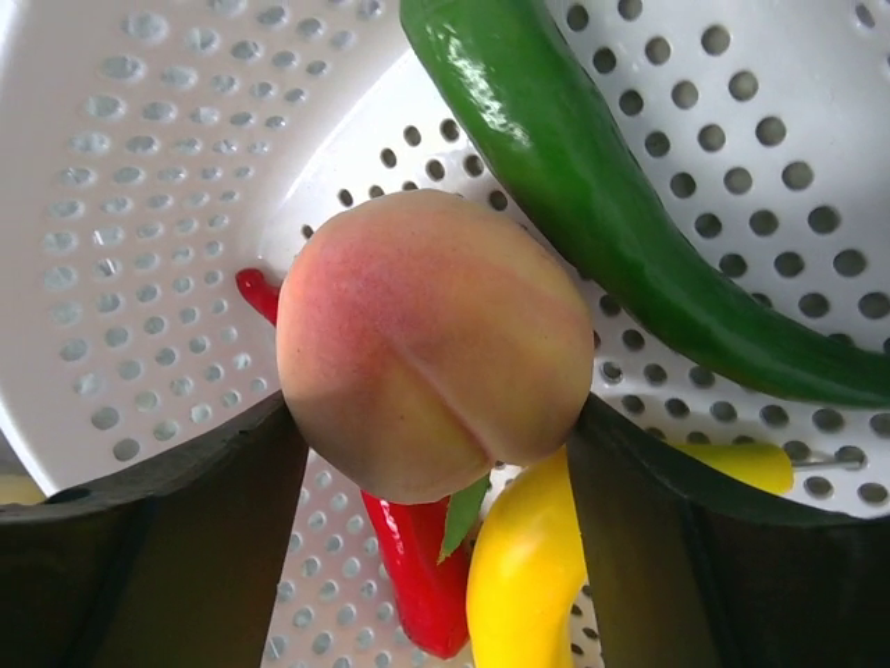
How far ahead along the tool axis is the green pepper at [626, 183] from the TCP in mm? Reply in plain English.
The along-axis distance from the fingertips to the green pepper at [626, 183] works out to 14 mm.
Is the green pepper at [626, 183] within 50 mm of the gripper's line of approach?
No
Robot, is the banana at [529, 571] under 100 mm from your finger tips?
Yes
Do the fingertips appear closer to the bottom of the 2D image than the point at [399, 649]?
No.
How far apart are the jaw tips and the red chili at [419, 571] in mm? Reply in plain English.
The red chili at [419, 571] lies roughly 74 mm from the fingertips.
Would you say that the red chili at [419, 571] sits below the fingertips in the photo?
Yes.
